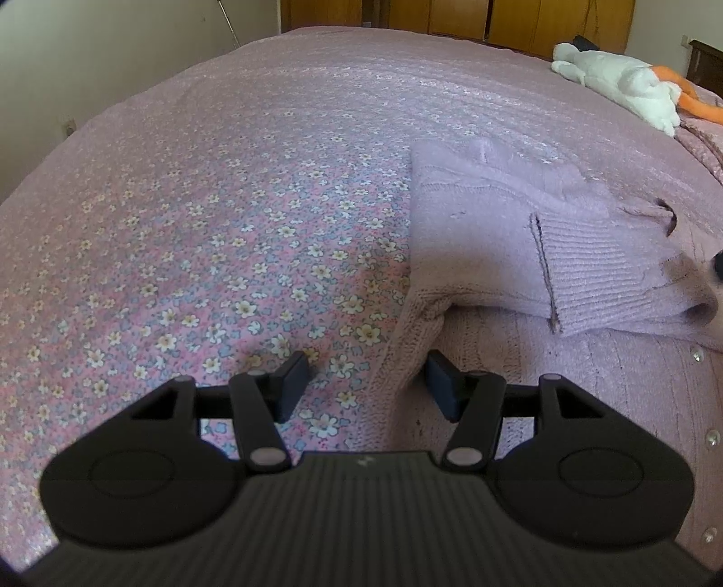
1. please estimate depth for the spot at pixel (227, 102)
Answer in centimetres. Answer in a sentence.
The spot at pixel (227, 102) is at a depth of 36.2 cm.
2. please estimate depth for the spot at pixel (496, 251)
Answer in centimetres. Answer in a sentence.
The spot at pixel (496, 251) is at a depth of 17.9 cm.
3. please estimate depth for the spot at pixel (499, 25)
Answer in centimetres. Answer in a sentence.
The spot at pixel (499, 25) is at a depth of 174.8 cm.
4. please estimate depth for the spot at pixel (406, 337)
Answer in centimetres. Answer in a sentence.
The spot at pixel (406, 337) is at a depth of 14.7 cm.
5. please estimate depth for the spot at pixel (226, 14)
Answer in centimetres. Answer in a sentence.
The spot at pixel (226, 14) is at a depth of 159.4 cm.
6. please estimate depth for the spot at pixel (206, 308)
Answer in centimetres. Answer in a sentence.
The spot at pixel (206, 308) is at a depth of 16.1 cm.
